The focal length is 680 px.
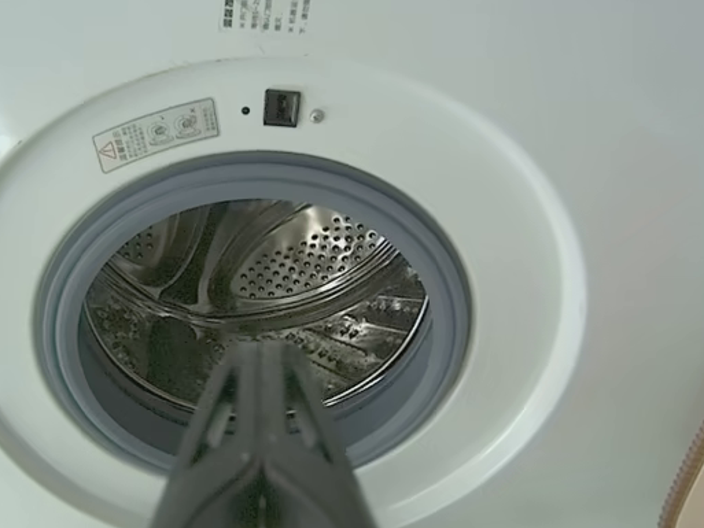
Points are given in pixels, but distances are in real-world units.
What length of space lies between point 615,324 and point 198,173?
0.33m

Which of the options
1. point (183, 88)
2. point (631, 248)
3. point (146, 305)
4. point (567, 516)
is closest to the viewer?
point (183, 88)

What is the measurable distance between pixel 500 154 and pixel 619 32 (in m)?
0.09

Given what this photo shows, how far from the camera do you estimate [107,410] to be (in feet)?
1.84

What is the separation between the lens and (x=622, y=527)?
709 millimetres

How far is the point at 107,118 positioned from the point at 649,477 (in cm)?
57.8

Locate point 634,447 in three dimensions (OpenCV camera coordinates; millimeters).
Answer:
(250, 166, 635)

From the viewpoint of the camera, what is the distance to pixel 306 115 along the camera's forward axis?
43.5 cm

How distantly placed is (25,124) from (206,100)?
0.11 meters

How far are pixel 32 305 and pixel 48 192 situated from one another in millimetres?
99

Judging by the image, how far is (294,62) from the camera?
0.41 metres

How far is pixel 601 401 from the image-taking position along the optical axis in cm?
59.4

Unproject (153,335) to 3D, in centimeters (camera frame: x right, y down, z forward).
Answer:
(-27.1, 9.6, 89.1)

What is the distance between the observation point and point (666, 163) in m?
0.47

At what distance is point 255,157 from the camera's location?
0.45 meters

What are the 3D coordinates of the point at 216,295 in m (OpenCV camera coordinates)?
(-0.197, 0.045, 0.958)

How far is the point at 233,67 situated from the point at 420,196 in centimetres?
15.4

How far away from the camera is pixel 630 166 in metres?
0.47

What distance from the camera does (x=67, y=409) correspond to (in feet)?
1.80

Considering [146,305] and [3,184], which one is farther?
[146,305]

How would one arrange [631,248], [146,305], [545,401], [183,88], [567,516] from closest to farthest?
[183,88] < [631,248] < [545,401] < [567,516] < [146,305]

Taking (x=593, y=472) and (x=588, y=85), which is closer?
(x=588, y=85)

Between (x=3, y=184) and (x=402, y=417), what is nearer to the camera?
(x=3, y=184)
